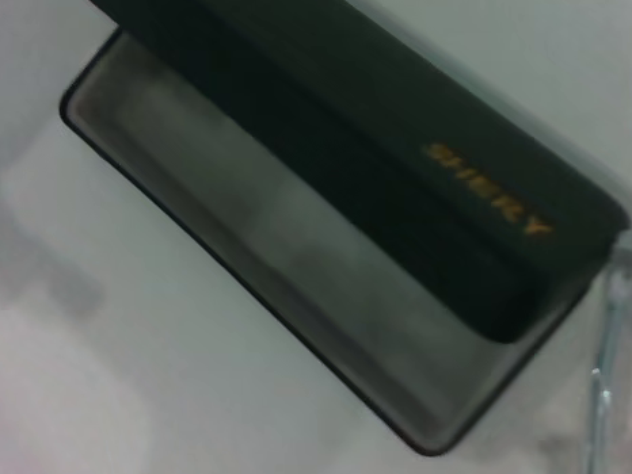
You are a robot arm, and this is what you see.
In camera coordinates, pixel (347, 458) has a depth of 8.7 in.
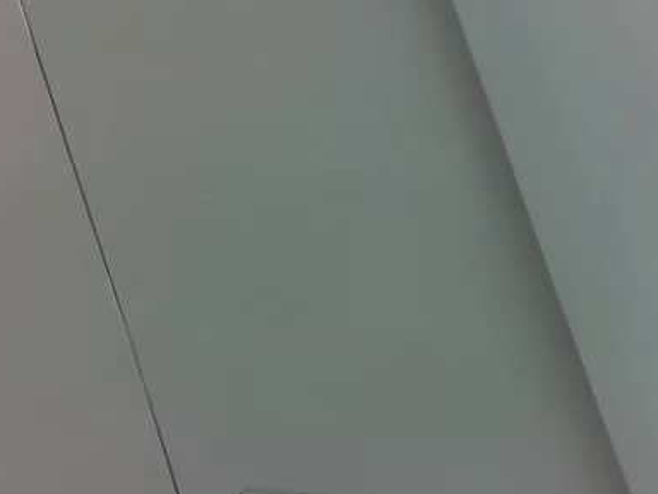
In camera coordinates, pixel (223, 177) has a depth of 33.8 in.
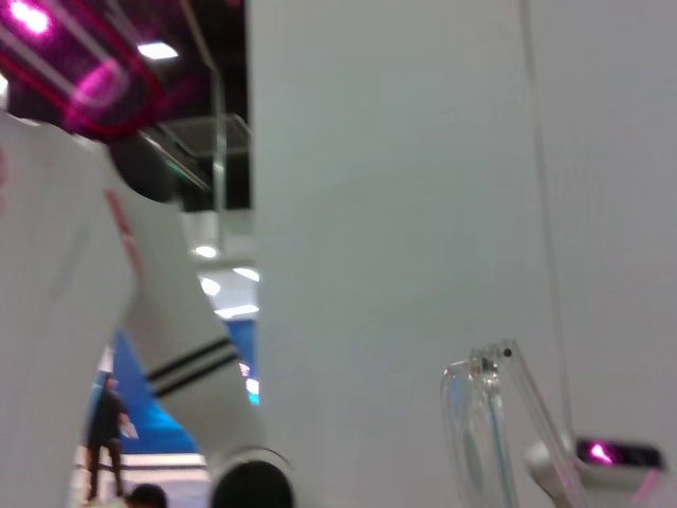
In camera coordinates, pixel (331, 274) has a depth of 32.3 in.
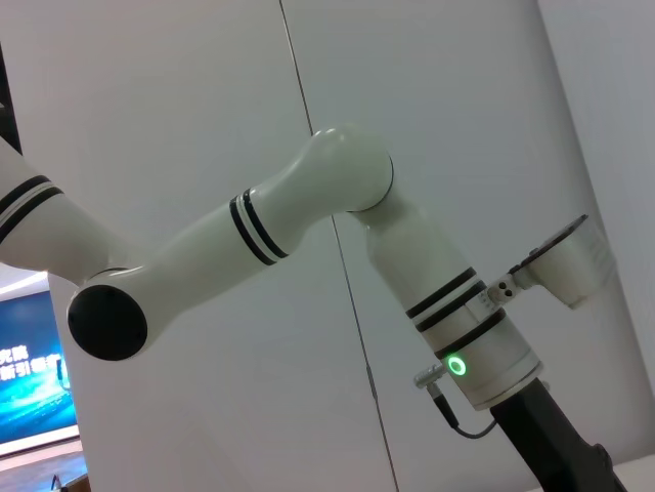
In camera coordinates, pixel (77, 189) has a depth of 32.2 in.
